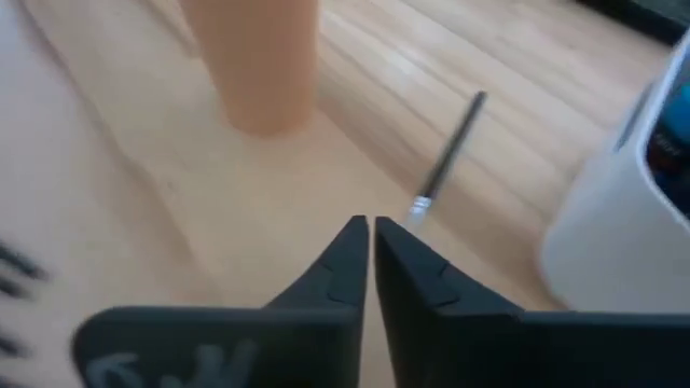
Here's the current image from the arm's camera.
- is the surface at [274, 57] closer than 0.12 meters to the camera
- No.
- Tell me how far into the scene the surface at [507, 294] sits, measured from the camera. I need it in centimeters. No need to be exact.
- 17 centimeters.
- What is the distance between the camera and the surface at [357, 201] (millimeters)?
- 197 millimeters.
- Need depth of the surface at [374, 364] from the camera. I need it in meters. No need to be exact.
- 0.15 meters.
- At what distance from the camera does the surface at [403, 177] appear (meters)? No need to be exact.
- 0.21 meters.
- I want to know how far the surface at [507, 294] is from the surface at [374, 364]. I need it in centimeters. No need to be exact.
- 7 centimeters.
